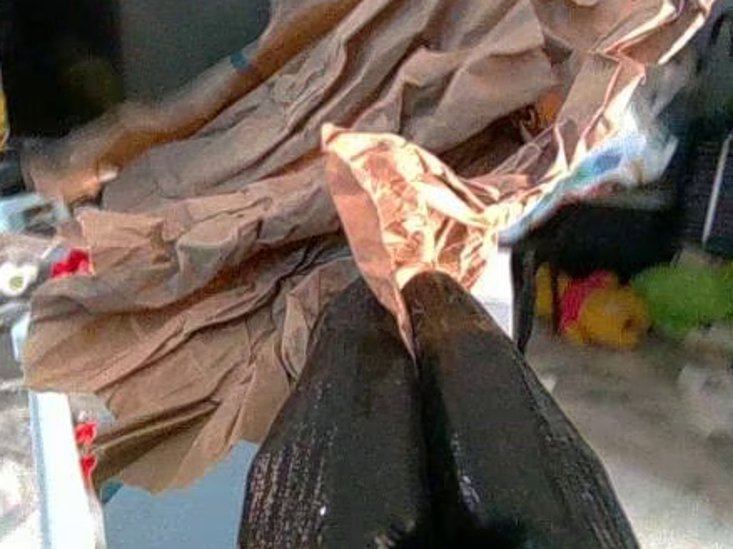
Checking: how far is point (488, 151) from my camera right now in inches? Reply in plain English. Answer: From the lens, point (488, 151) is about 5 in away.
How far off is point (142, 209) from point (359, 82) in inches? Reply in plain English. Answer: Going straight from point (359, 82) to point (142, 209) covers 2 in.
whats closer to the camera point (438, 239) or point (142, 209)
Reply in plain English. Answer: Between point (438, 239) and point (142, 209), the one closer to the camera is point (438, 239).
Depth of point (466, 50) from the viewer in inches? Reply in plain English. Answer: Point (466, 50) sits 5 in from the camera.
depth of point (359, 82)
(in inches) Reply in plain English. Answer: In this image, the depth of point (359, 82) is roughly 6 in.
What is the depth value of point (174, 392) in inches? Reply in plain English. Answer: The distance between the lens and point (174, 392) is 5 in.
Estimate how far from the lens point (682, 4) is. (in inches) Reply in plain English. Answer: The range from the camera to point (682, 4) is 5 in.
